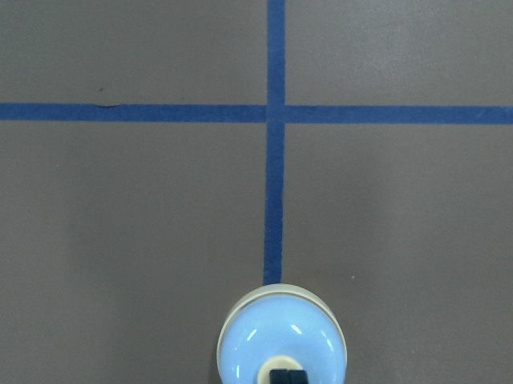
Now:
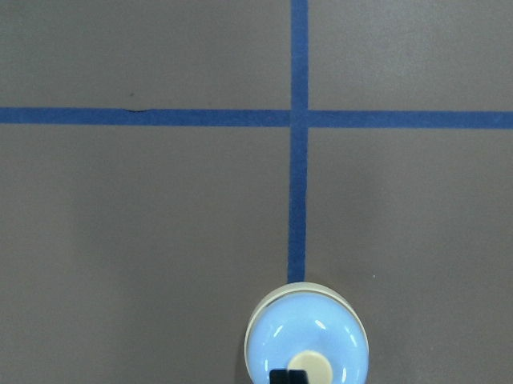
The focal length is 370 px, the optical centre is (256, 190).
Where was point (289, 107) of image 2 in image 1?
[265, 102]
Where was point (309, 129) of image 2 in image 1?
[286, 125]
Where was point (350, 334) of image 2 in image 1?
[327, 338]
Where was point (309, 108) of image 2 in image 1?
[286, 103]
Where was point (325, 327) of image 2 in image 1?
[300, 331]
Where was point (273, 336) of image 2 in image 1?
[246, 340]
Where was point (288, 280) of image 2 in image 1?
[263, 281]
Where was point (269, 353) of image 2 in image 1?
[242, 358]
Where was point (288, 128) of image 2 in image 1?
[265, 124]
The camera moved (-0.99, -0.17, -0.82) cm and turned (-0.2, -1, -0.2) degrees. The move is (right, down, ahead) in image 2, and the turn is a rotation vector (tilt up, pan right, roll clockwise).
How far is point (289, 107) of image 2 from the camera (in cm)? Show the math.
In image 1: (265, 102)
Lens distortion: small
Without the rotation = (265, 102) rotated by (0.2, 1, 0.2) degrees = (272, 101)
Parallax in x = 272 - 289 = -17 px
Pixels from centre = 272 - 256 = 16 px
Depth = (focal length * move right - pixels from centre * move ahead) / parallax = (370 * (-0.99) - 16 * (-0.82)) / (-17) = (-366.3 - (-13.12)) / (-17) = -353.18 / (-17) = 20.8 cm
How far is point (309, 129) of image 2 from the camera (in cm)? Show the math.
In image 1: (286, 125)
Lens distortion: small
Without the rotation = (286, 125) rotated by (0.2, 1, 0.2) degrees = (293, 124)
Parallax in x = 293 - 309 = -16 px
Pixels from centre = 293 - 256 = 37 px
Depth = (focal length * move right - pixels from centre * move ahead) / parallax = (370 * (-0.99) - 37 * (-0.82)) / (-16) = (-366.3 - (-30.34)) / (-16) = -335.96 / (-16) = 21.0 cm
